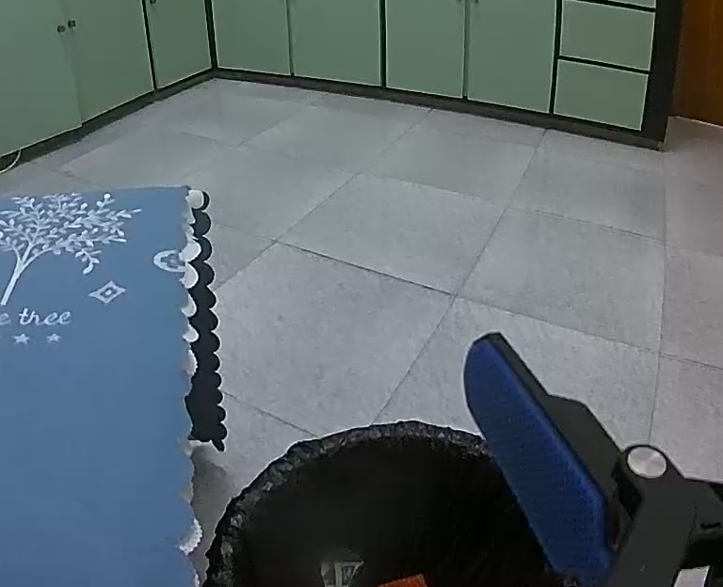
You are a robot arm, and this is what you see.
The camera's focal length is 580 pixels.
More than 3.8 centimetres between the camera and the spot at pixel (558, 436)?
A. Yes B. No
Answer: A
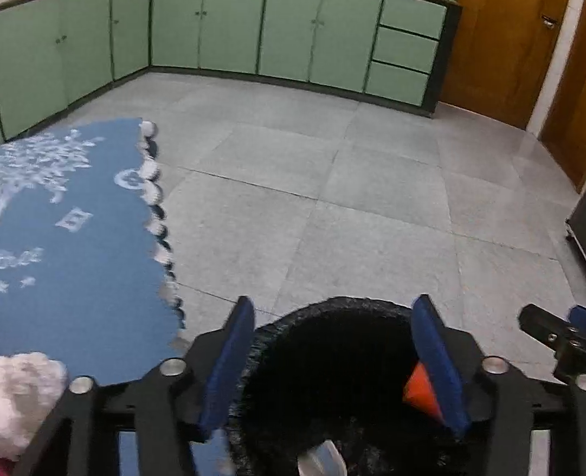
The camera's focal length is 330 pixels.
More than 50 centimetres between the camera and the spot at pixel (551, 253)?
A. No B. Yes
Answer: B
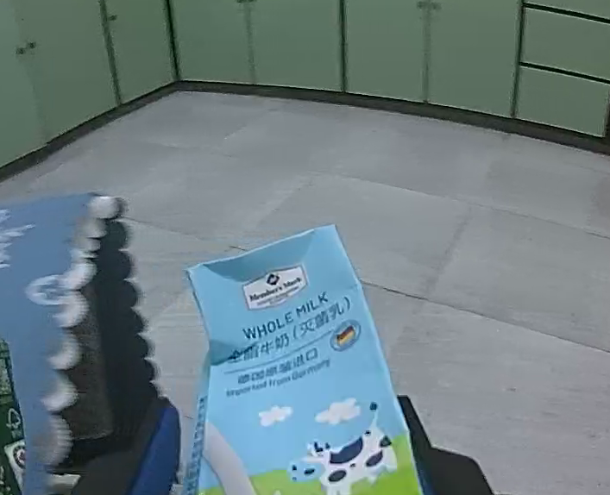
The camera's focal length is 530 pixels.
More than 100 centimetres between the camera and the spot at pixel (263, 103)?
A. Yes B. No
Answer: A
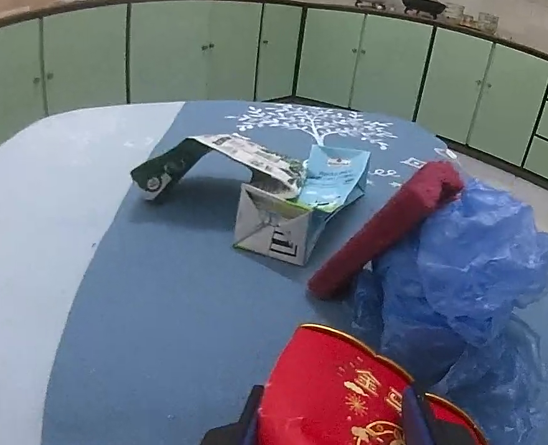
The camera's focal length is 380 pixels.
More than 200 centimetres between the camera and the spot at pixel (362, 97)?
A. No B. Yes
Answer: B
